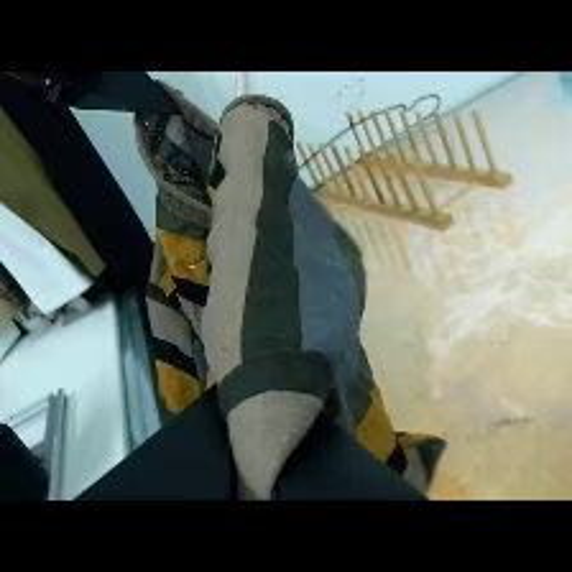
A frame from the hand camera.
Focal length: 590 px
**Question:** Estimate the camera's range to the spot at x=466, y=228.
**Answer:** Somewhere near 69.4 cm.

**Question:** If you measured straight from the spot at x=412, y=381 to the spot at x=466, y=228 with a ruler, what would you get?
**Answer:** Approximately 26.3 cm.

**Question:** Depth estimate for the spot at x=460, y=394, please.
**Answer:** Roughly 48.1 cm from the viewpoint.

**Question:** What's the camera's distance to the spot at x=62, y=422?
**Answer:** I'd say 74.5 cm.

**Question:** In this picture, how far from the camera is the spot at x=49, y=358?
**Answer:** Looks like 94.5 cm.

